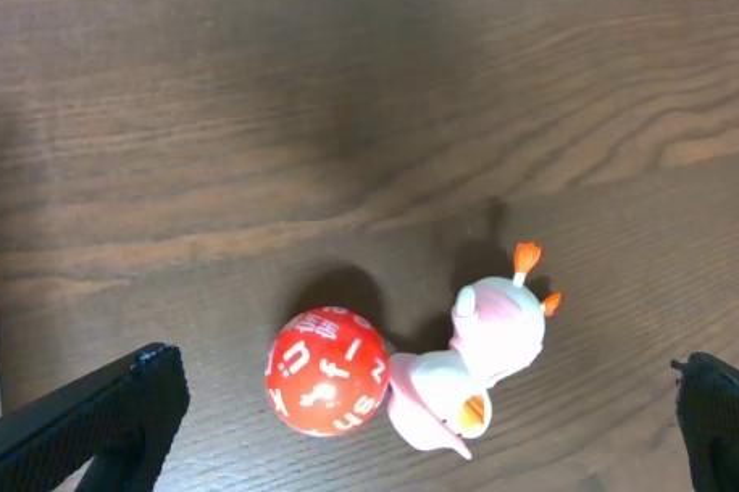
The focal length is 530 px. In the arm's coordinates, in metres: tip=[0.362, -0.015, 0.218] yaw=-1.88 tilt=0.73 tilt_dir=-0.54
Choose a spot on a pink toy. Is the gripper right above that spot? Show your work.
Pink toy: pixel (441, 379)
Spot straight below the gripper: (353, 364)
Offset right in the picture ≈ 0.048 m
Offset up in the picture ≈ -0.009 m
Picture right, in the arm's axes = (cos(yaw), sin(yaw)) = (cos(-1.88), sin(-1.88)) = (-0.304, -0.953)
Picture up, in the arm's axes = (-sin(yaw), cos(yaw)) = (0.953, -0.304)
Move = offset right · picture right + offset up · picture up = 0.048 · (-0.304, -0.953) + (-0.009) · (0.953, -0.304) = (-0.023, -0.043) m
Goal = tip + move = (0.362, -0.015) + (-0.023, -0.043) = (0.339, -0.058) m
Length of the move = √((-0.023)² + (-0.043)²) = 0.049 m
Lined up (within 0.02 m)? 0.049 ≥ 0.02, so no
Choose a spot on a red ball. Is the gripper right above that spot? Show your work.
Red ball: pixel (326, 373)
Spot straight below the gripper: (353, 364)
Offset right in the picture ≈ -0.012 m
Offset up in the picture ≈ -0.004 m
Picture right, in the arm's axes = (cos(yaw), sin(yaw)) = (cos(-1.88), sin(-1.88)) = (-0.304, -0.953)
Picture up, in the arm's axes = (-sin(yaw), cos(yaw)) = (0.953, -0.304)
Move = offset right · picture right + offset up · picture up = -0.012 · (-0.304, -0.953) + (-0.004) · (0.953, -0.304) = (0.000, 0.013) m
Goal = tip + move = (0.362, -0.015) + (0.000, 0.013) = (0.362, -0.002) m
Length of the move = √(0.000² + 0.013²) = 0.013 m
Lined up (within 0.02 m)? 0.013 < 0.02, so yes
